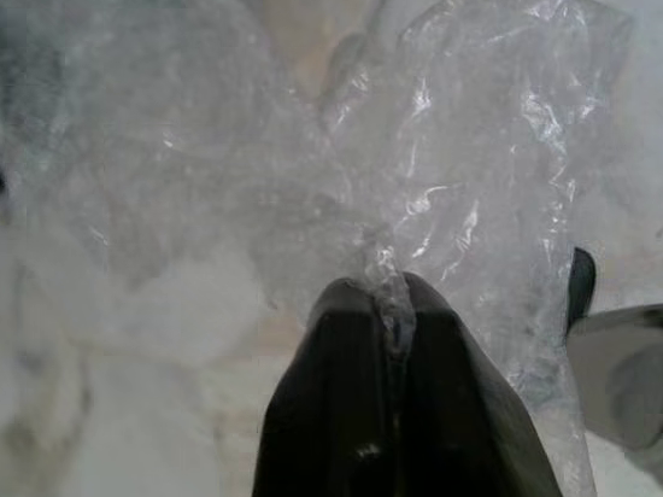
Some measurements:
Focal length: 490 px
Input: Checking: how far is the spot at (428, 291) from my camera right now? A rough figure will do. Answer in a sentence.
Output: Along the camera's viewing axis, the spot at (428, 291) is 3 in out.
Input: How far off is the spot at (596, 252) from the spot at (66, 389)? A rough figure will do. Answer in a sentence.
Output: The distance from the spot at (66, 389) to the spot at (596, 252) is 34 in.
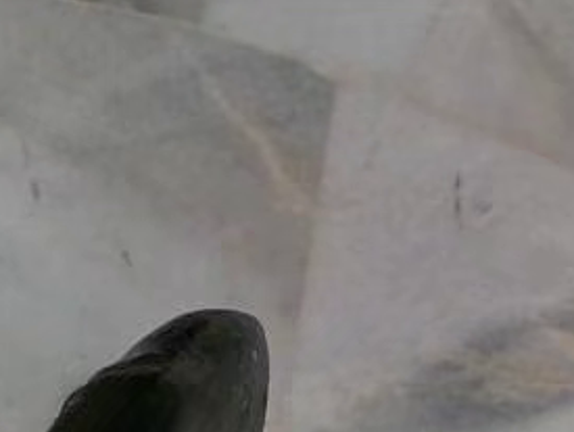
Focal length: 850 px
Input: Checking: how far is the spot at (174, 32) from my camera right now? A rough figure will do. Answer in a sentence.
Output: Along the camera's viewing axis, the spot at (174, 32) is 29 in out.
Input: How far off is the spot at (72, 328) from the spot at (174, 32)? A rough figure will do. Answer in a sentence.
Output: The distance from the spot at (174, 32) to the spot at (72, 328) is 10 in.
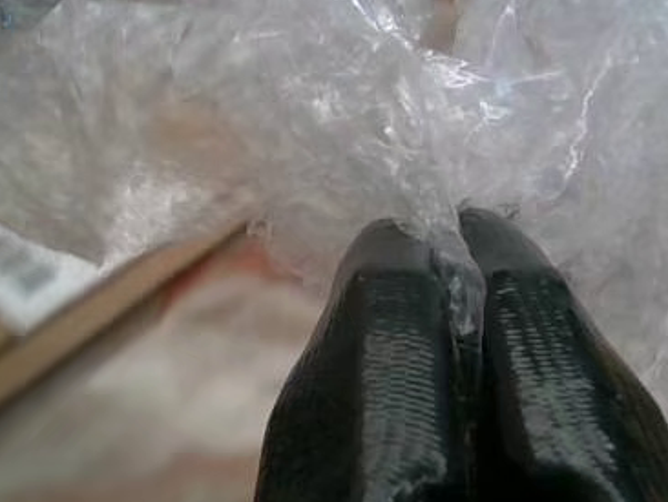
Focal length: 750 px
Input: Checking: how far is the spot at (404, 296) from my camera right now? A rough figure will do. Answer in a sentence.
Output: Along the camera's viewing axis, the spot at (404, 296) is 3 in out.
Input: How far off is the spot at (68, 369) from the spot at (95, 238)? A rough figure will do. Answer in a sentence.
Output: The distance from the spot at (95, 238) to the spot at (68, 369) is 4 in.
